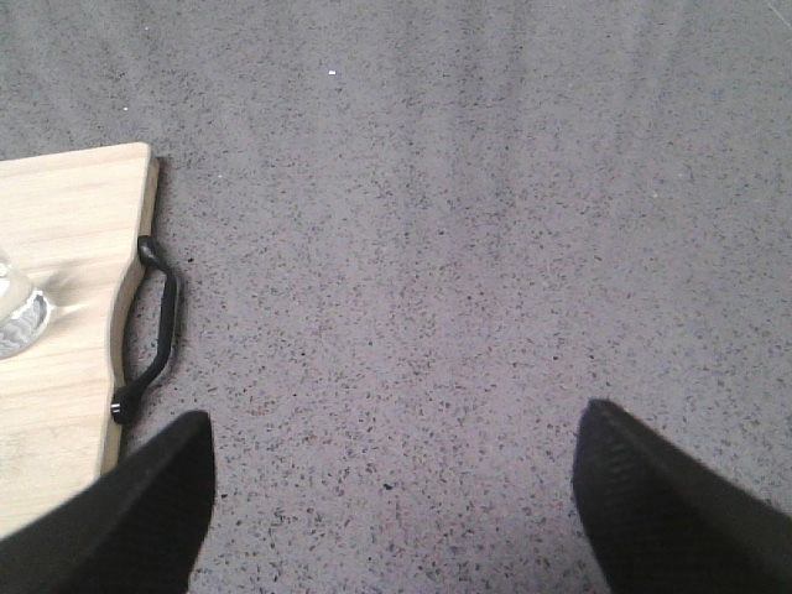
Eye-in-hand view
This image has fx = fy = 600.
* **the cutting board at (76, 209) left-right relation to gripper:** left
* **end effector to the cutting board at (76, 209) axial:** 25.8 cm
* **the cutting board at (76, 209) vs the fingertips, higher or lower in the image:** higher
